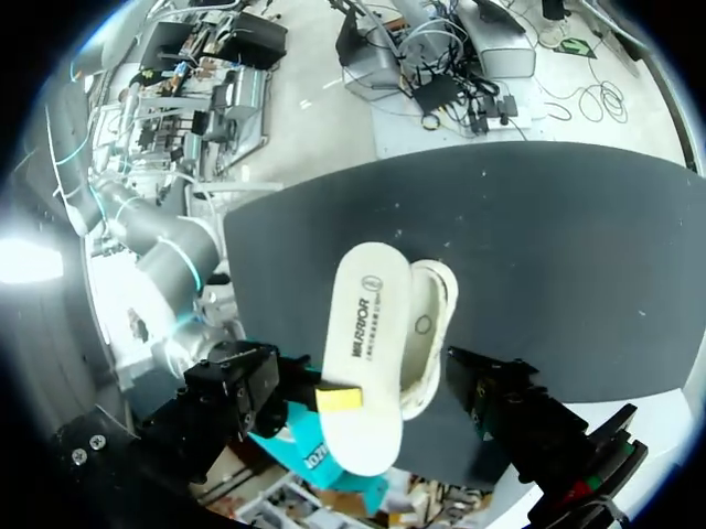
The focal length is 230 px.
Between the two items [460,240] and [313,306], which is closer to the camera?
[460,240]

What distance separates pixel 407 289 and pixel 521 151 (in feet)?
0.718

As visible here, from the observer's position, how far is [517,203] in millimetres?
217

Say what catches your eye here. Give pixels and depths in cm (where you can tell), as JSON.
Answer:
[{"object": "insole", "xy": [371, 330], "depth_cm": 18.1}, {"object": "sneaker", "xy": [434, 320]}]

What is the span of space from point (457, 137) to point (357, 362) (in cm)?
92.9

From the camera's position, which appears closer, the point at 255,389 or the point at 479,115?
the point at 255,389

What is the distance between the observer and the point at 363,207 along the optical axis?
336 millimetres

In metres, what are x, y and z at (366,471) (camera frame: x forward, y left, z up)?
(0.184, -0.008, -0.218)

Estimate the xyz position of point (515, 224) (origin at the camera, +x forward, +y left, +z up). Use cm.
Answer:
(22.4, -18.2, 5.4)

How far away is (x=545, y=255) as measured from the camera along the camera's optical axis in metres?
0.209

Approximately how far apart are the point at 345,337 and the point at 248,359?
0.114 metres

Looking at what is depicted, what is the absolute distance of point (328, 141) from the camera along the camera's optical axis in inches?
46.53

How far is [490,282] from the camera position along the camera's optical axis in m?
0.256

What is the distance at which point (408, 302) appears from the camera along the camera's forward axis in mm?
169

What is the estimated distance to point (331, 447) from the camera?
0.197 metres

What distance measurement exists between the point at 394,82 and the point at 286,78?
3.638ft

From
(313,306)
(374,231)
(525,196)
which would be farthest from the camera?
(313,306)

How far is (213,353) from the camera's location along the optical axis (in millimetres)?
219
